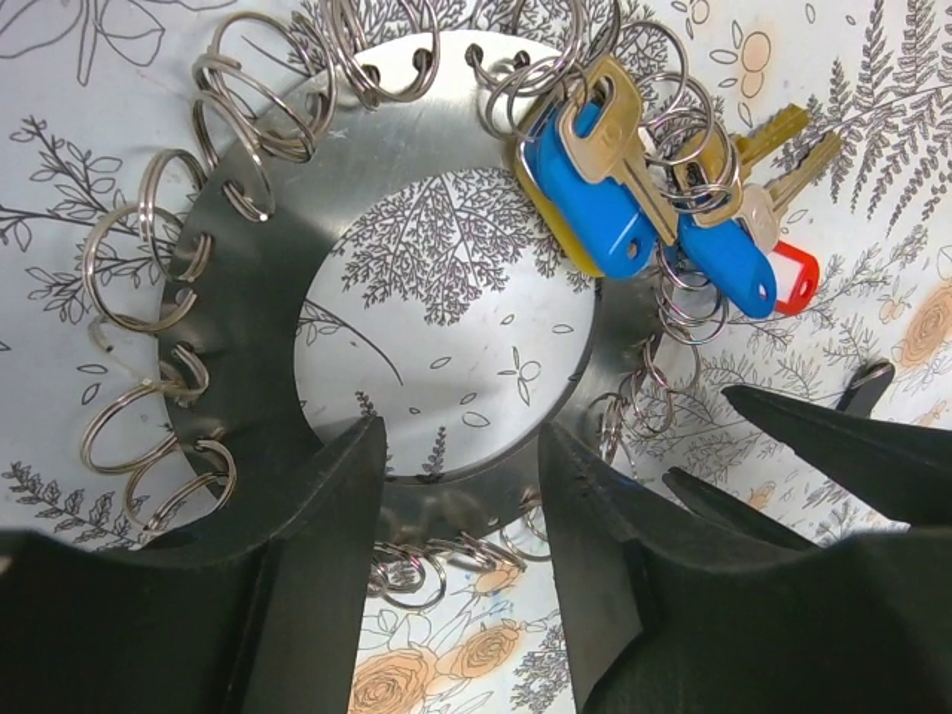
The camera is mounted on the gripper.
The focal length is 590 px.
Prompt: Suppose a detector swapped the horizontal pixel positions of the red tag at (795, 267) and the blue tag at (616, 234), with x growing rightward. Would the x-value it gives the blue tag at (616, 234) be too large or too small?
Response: too large

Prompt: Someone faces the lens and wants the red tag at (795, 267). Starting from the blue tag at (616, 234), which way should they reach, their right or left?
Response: left

